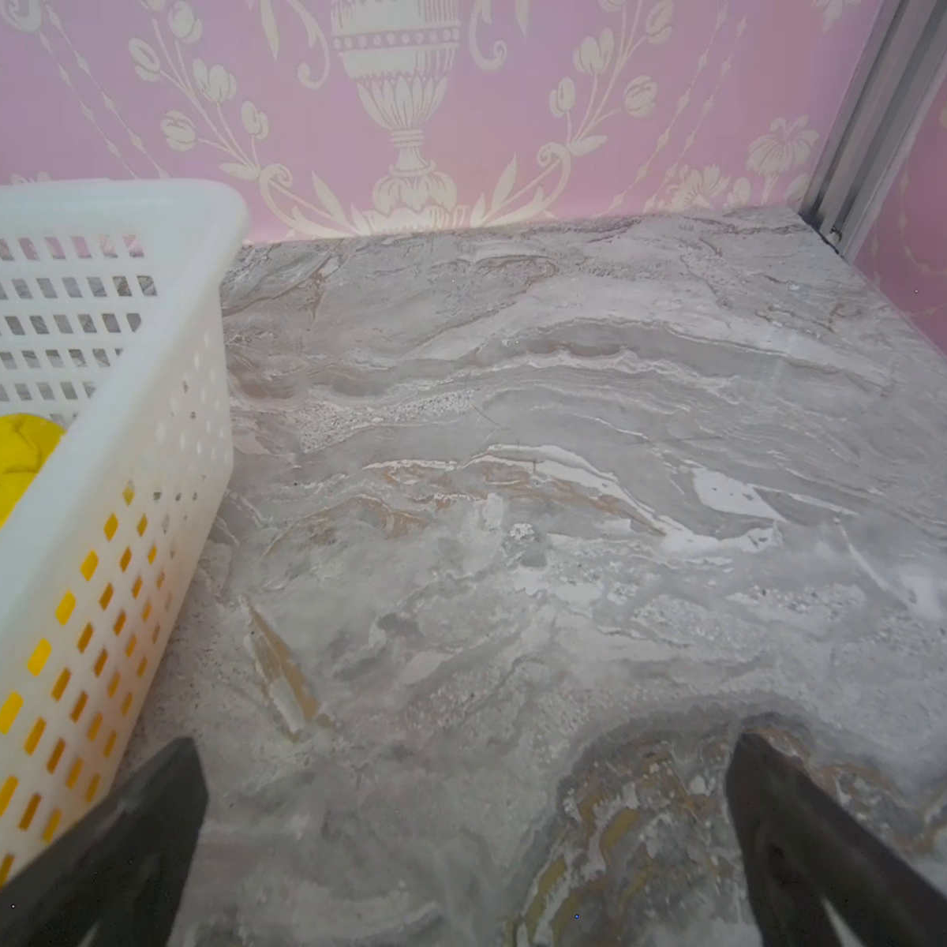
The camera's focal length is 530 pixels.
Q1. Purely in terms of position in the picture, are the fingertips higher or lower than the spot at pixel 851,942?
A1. higher

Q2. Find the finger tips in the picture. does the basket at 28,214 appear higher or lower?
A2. higher

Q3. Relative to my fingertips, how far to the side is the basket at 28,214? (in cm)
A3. left: 16

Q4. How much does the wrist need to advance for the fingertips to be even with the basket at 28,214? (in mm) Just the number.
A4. 161

